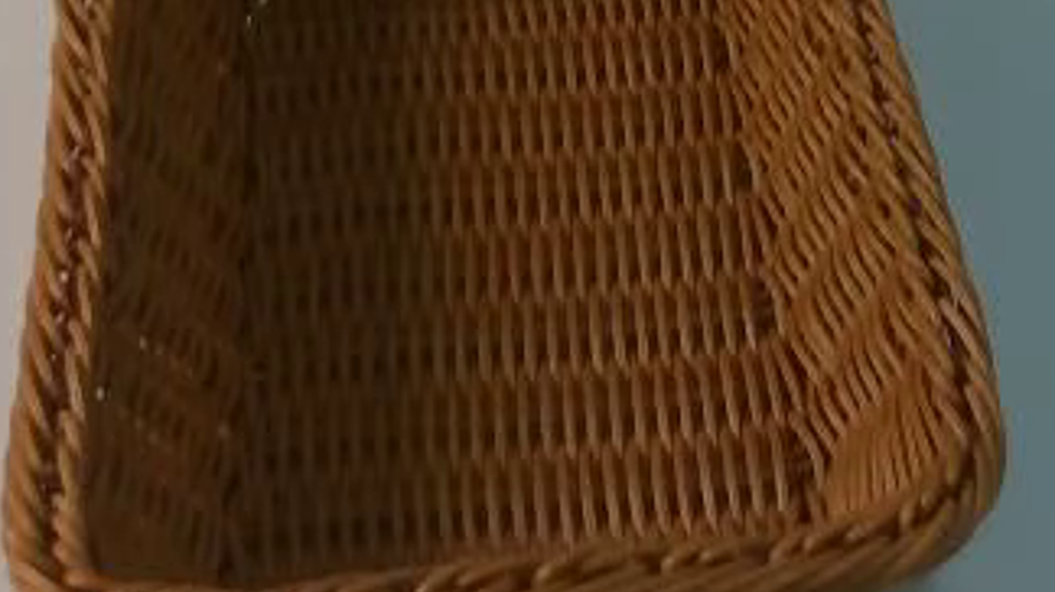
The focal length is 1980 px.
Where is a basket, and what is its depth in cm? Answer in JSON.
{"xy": [506, 313], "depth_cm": 49.7}
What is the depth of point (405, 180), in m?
0.53
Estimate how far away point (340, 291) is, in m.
0.50
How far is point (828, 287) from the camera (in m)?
0.48
